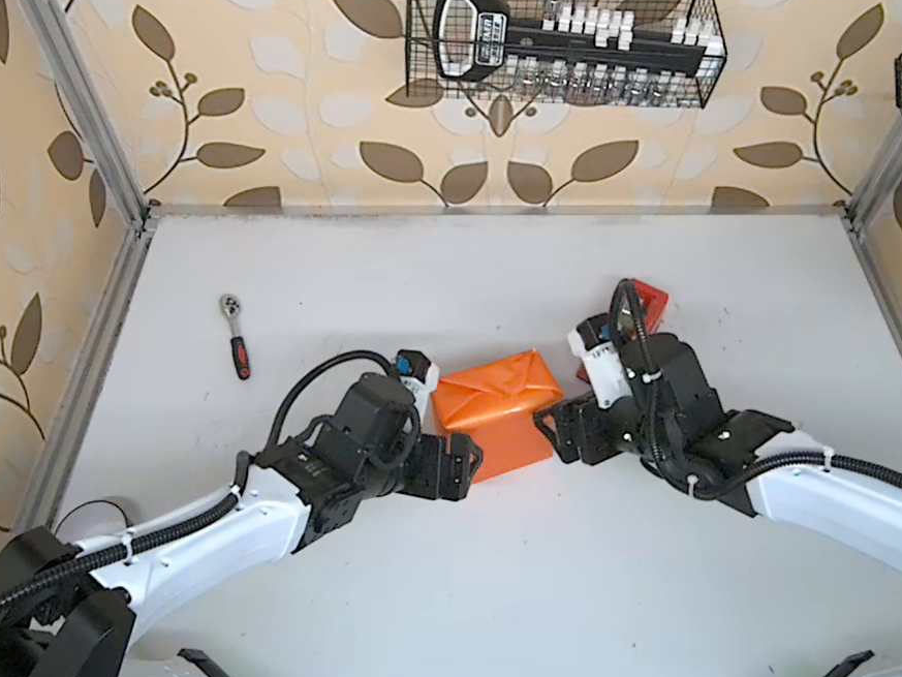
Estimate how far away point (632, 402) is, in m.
0.704
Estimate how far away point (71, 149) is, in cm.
110.6
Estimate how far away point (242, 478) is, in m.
0.581
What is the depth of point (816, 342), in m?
1.065
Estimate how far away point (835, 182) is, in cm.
121.8
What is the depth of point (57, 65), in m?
1.024
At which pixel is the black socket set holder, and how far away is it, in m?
(473, 31), 0.852 m
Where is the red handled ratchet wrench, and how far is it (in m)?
(230, 306), 1.088 m
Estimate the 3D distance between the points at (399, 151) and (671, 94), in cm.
43.8
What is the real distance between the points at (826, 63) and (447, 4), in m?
0.570
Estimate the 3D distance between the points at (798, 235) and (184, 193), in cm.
98.7
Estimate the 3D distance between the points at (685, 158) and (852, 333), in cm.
35.1
